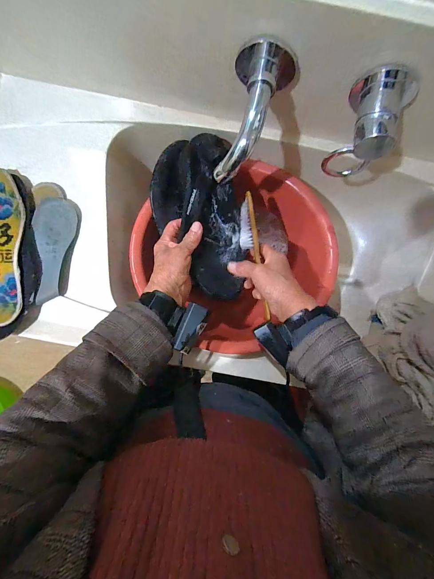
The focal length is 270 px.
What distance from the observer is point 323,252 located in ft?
1.584

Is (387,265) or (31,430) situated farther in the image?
(387,265)

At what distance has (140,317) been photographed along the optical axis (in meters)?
0.339

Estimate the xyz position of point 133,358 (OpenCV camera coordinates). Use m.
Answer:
(-0.098, 0.081, 0.317)

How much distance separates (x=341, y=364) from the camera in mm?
317

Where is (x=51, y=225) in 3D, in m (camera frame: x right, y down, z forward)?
(-0.266, -0.103, 0.433)

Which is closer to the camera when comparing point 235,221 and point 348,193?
point 235,221

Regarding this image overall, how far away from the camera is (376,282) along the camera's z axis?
21.60 inches

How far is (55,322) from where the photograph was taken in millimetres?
451

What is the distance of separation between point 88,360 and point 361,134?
40.7 cm

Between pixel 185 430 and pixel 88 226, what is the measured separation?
34.4cm

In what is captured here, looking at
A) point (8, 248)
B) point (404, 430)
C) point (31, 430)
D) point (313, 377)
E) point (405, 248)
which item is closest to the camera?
point (31, 430)

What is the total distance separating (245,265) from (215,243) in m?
0.068

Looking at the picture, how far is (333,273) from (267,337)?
17.8cm

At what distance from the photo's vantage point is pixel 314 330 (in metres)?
0.342

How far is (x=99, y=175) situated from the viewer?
1.445ft

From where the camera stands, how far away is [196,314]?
0.369 meters

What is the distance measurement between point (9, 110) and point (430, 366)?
0.752 m

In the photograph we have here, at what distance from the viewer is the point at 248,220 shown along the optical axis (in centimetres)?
44.2

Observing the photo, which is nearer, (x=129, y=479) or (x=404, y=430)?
(x=129, y=479)

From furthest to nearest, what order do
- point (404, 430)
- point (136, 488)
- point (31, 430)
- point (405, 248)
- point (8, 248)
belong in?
point (405, 248) → point (8, 248) → point (404, 430) → point (31, 430) → point (136, 488)

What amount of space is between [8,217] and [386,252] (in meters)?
0.690

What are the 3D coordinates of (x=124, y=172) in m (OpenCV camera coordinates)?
(-0.196, -0.248, 0.567)
